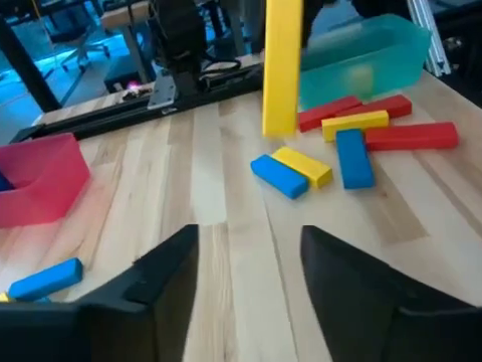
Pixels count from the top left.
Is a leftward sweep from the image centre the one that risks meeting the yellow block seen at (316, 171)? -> No.
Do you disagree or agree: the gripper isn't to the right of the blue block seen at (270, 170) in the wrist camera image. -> Agree.
